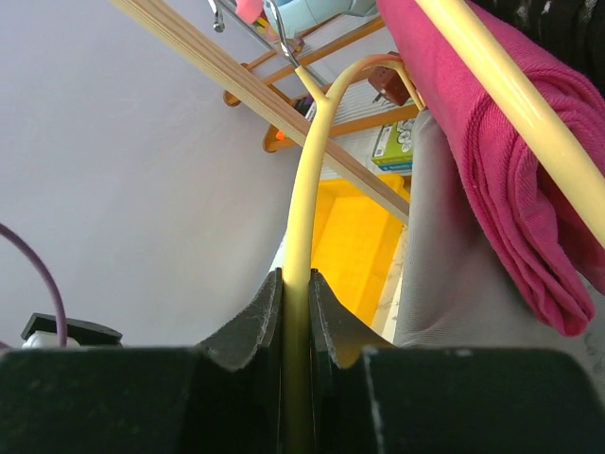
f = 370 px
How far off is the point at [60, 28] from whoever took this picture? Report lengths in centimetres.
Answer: about 70.9 centimetres
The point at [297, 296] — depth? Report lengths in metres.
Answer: about 0.119 metres
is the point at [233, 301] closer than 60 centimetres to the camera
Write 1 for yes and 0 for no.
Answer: 0
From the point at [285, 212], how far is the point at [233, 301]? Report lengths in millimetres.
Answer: about 278 millimetres
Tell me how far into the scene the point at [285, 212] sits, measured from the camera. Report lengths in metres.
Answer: about 1.025 metres
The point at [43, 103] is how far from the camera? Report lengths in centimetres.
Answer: about 69.9 centimetres
